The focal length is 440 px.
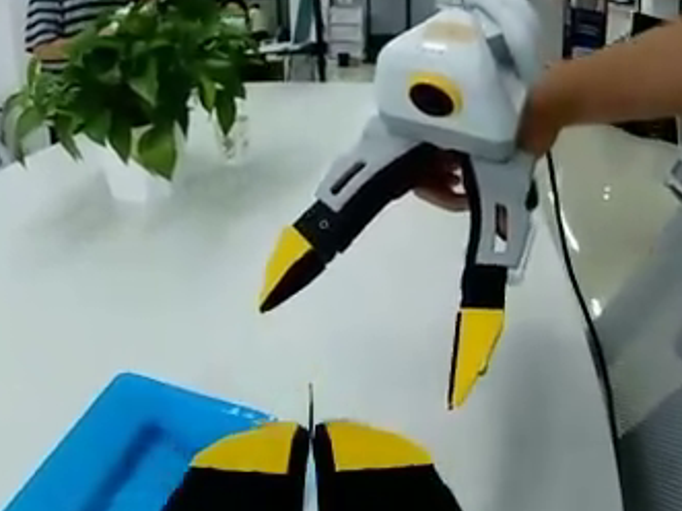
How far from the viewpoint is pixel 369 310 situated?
0.42 metres

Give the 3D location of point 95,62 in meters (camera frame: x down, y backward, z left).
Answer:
(-0.260, -0.483, 0.331)

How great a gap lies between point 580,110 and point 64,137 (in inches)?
25.35

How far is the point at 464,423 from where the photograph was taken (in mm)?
300

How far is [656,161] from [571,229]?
2.30 m

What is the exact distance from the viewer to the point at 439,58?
17.5 cm

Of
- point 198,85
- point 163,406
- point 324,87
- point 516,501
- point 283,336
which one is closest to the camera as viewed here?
point 516,501

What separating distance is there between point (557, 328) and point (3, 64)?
132.76 inches

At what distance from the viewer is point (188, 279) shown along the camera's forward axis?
0.46m

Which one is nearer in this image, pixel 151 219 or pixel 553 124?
pixel 553 124

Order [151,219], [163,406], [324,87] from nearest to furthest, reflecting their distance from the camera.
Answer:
1. [163,406]
2. [151,219]
3. [324,87]

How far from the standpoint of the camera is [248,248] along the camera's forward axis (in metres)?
0.52

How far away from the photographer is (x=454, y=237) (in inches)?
21.52

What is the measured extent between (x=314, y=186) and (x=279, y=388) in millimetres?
422

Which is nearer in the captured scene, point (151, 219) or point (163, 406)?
point (163, 406)

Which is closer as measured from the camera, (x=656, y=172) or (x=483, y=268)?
(x=483, y=268)

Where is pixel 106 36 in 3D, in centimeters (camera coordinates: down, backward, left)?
(-30.9, -49.6, 33.0)

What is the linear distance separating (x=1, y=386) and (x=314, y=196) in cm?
49.6

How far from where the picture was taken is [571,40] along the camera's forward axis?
497.5cm

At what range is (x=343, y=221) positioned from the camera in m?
0.24

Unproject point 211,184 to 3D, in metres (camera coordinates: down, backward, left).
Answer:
(-0.119, -0.704, 0.218)

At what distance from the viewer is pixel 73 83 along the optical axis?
485 mm

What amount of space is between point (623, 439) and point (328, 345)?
29.1cm
